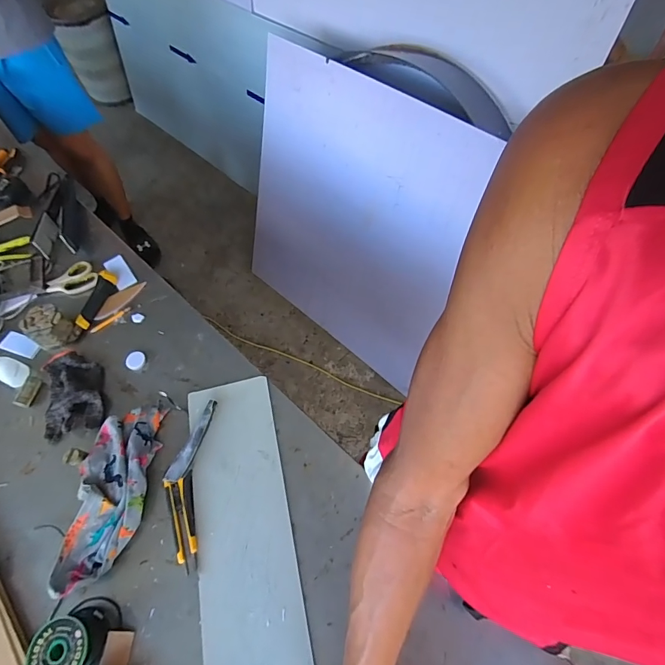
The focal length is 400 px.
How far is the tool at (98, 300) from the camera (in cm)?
80.4
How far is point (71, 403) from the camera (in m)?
0.686
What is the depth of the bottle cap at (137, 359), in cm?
73.5
